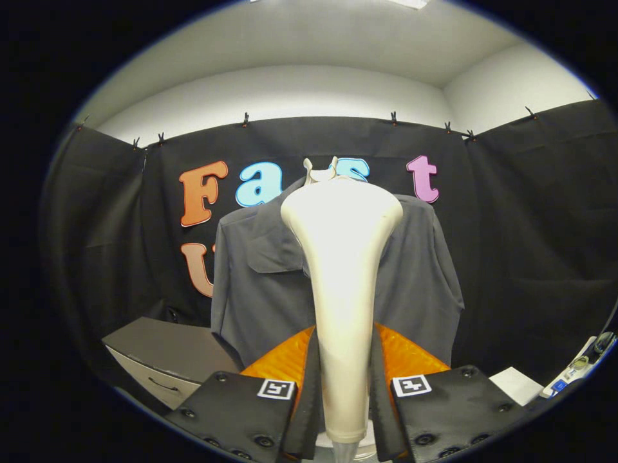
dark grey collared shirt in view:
yes
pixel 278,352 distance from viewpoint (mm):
96
